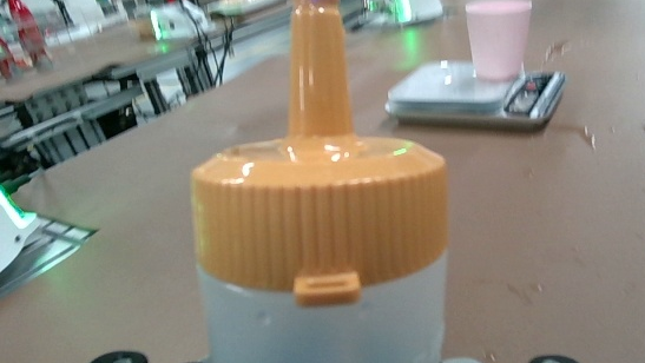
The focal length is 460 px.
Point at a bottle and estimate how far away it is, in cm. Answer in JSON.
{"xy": [322, 284], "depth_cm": 6.8}
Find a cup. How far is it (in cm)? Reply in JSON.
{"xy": [499, 38], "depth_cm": 52.3}
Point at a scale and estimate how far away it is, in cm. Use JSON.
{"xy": [476, 94], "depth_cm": 52.6}
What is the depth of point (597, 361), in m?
0.243
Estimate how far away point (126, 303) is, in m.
0.352
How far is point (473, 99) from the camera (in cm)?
51.7
